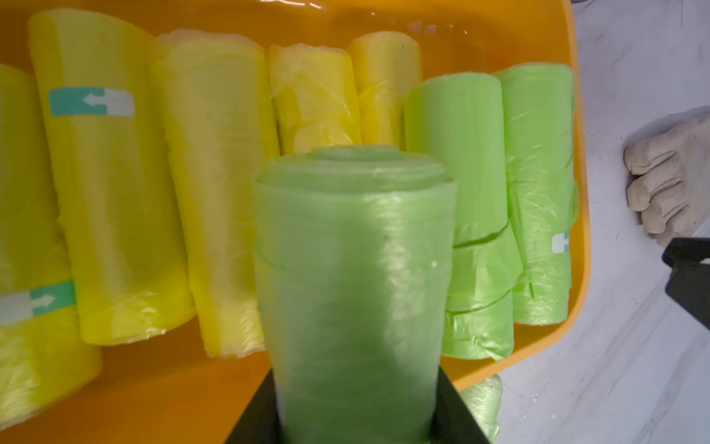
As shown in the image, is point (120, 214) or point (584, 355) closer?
point (120, 214)

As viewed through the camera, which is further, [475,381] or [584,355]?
[584,355]

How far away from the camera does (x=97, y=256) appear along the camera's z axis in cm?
12.5

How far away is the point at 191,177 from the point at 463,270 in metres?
0.12

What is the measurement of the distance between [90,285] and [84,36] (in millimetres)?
93

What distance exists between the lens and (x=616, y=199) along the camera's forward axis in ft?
1.06

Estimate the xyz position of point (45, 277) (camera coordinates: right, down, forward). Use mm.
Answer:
(-124, 21, 125)

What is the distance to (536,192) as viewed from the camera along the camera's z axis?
146 mm

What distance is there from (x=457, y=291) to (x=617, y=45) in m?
0.39

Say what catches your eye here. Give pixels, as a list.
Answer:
- green roll (355, 273)

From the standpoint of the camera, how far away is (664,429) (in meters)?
0.37

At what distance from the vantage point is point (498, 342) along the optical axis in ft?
0.44

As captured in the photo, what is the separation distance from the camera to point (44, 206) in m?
0.12

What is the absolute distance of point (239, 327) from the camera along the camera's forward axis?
13.6cm

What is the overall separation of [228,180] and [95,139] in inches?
2.02

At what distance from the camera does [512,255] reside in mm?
140

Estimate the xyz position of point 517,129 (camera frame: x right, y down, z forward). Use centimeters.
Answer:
(8.4, -4.5, 14.5)

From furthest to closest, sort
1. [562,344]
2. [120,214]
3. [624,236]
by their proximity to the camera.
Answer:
[624,236]
[562,344]
[120,214]
